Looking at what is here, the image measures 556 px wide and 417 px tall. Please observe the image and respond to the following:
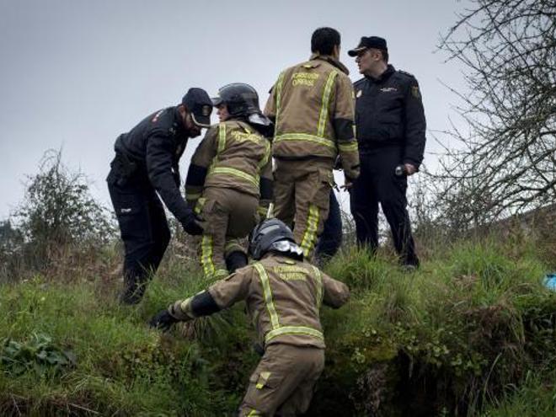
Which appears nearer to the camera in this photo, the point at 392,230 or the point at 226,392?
the point at 226,392

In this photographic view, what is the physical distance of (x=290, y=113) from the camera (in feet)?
33.2

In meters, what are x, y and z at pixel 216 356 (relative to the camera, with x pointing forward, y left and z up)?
(9.28, 0.52, -1.25)

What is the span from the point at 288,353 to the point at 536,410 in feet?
7.14

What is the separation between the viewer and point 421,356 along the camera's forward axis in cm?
925

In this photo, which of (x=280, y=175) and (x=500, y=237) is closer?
(x=280, y=175)

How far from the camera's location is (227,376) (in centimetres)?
924

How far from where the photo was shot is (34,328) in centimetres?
900

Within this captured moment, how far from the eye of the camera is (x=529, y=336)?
958 centimetres

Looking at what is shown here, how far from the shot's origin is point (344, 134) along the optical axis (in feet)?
32.8

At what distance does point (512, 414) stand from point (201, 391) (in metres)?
2.48

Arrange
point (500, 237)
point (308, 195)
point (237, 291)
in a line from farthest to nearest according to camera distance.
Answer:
point (500, 237) → point (308, 195) → point (237, 291)

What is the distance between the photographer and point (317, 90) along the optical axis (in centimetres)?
1009

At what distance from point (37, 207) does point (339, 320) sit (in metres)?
6.05

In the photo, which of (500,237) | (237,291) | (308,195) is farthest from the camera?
(500,237)

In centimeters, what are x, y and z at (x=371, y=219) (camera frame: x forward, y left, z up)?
(1101, -93, -11)

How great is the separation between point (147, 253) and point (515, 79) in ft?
18.9

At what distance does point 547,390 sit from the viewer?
9.02 m

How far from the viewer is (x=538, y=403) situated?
885 centimetres

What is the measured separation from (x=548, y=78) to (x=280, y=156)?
4840 mm

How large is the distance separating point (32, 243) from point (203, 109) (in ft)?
15.9

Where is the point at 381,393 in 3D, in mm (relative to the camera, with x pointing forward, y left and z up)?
(9033, -845, -1517)

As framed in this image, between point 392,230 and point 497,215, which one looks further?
point 497,215
